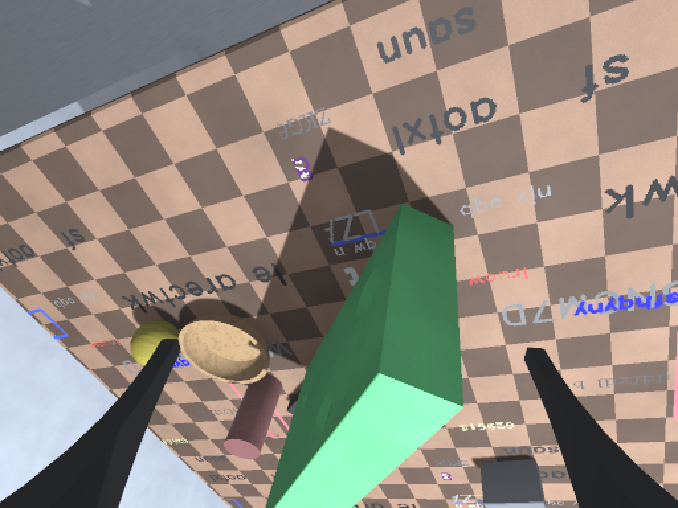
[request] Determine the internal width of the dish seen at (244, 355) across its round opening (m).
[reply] about 0.070 metres
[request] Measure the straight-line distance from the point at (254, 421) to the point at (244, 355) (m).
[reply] about 0.056 metres
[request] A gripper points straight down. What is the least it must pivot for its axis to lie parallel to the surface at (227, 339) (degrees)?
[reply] about 90 degrees
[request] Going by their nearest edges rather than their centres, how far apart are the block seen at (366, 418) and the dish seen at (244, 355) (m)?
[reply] about 0.032 metres
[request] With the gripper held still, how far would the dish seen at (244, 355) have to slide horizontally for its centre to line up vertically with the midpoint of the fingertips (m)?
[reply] about 0.237 metres
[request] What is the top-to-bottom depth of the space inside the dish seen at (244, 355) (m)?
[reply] about 0.016 metres
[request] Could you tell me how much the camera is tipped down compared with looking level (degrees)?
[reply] about 52 degrees
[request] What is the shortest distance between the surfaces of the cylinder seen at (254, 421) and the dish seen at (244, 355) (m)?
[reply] about 0.010 metres
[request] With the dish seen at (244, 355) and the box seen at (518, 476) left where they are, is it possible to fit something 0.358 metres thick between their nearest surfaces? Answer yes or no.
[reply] no
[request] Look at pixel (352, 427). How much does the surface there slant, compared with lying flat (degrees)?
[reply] about 0 degrees
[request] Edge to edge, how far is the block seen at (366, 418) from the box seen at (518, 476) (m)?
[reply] about 0.164 metres
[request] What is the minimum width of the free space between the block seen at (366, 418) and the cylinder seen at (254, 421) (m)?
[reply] about 0.036 metres
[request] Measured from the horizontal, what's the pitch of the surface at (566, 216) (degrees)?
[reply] about 0 degrees
